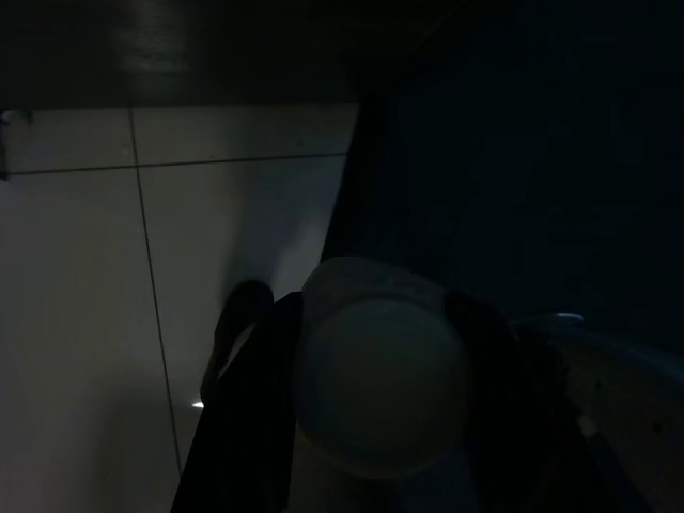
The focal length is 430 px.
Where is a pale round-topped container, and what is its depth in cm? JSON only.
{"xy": [381, 369], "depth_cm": 8.8}
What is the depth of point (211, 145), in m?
0.590
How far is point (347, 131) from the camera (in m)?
0.650
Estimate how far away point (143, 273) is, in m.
0.583
